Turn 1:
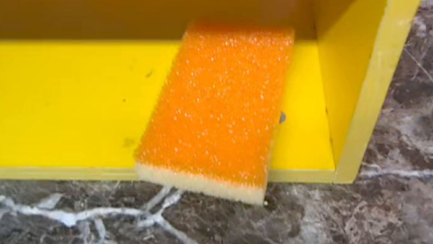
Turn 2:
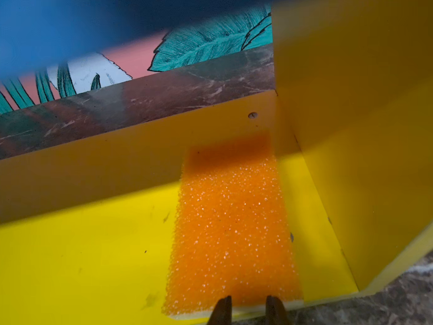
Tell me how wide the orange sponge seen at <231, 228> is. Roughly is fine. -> 3 inches
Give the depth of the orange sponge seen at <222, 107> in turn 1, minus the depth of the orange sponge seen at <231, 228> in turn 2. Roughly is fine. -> 4 inches
